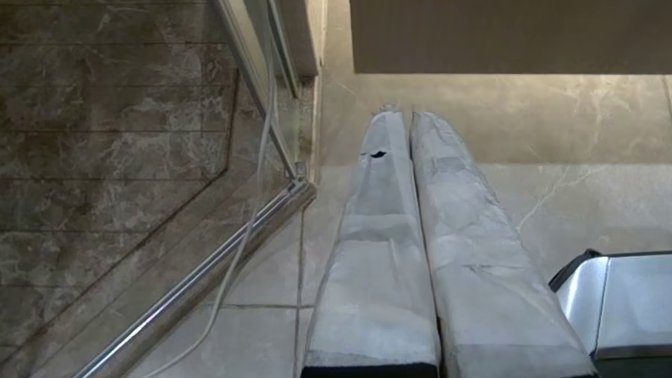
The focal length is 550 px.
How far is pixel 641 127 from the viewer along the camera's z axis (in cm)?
73.2

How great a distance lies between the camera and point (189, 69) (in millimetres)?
799

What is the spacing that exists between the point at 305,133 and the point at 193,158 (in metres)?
0.158

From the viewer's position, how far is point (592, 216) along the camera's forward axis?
2.306 ft

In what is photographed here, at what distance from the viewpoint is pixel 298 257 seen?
72.4cm

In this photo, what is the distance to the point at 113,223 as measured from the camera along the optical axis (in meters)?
0.725

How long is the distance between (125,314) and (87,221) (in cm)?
13.5

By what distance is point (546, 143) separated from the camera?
74.0cm

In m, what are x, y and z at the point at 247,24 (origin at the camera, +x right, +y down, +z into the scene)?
(-0.070, -0.129, 0.424)

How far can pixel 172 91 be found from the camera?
788mm

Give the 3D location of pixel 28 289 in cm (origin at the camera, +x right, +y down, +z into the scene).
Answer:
(-38.5, 12.4, 70.2)

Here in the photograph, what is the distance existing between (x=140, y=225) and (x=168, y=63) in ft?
0.805

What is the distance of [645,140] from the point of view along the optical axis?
72.6 centimetres

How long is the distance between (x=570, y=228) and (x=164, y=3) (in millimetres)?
672

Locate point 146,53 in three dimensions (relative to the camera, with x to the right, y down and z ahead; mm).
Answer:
(-282, -201, 807)

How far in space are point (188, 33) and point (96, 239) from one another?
325 millimetres

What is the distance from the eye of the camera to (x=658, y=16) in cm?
44.7

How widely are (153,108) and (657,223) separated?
27.51 inches
